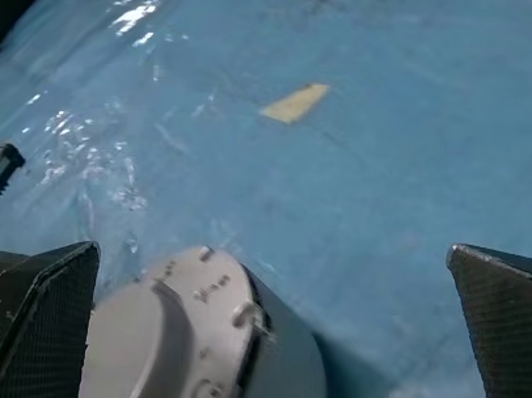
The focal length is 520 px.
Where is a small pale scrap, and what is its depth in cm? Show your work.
Pixel: (292, 106)
Edges: (271, 119), (329, 88)
Apparent size = √((329 - 271)² + (119 - 88)²) = 66 px
True size ≈ 2.9 cm
Depth = focal length × true size / apparent size = 520 × 2.9 / 66 = 22.8 cm
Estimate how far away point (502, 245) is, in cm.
13.8
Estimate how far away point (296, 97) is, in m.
0.237
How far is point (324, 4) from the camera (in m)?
0.277
